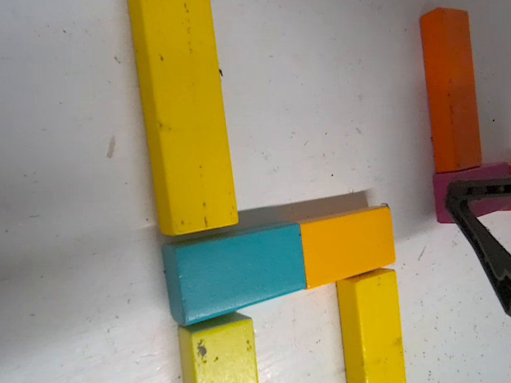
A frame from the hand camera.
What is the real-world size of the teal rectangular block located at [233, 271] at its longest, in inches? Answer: 2.4 in
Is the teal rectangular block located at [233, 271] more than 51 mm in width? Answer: nope
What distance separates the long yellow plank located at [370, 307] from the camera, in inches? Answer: 8.3 in
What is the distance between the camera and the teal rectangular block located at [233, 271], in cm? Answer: 17.1 cm
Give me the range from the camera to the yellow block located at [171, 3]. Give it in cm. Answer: 15.7 cm
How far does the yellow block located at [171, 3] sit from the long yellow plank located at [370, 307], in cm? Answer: 15.7 cm
